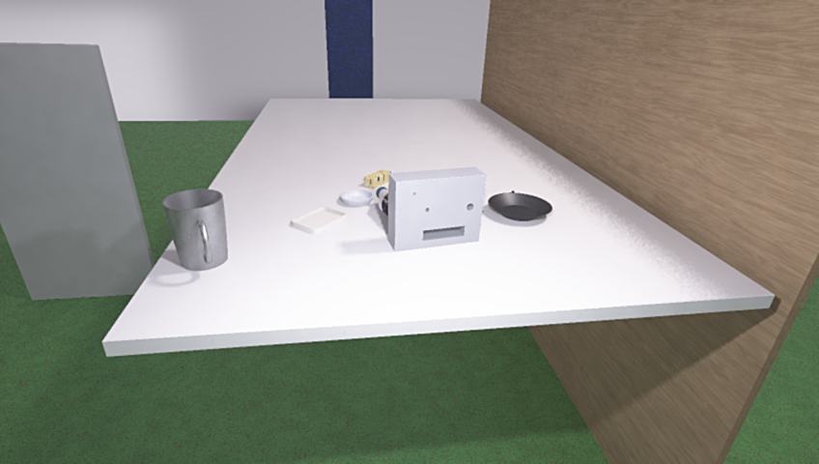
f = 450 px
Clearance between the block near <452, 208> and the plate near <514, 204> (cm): 9.0
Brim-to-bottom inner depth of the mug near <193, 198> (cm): 11.6
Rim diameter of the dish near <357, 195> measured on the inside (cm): 7.1
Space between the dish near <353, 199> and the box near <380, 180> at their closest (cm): 5.4
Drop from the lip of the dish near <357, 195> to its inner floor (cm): 1.3
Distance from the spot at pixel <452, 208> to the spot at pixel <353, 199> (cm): 31.6
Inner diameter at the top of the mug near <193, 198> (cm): 8.8
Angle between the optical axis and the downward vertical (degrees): 64
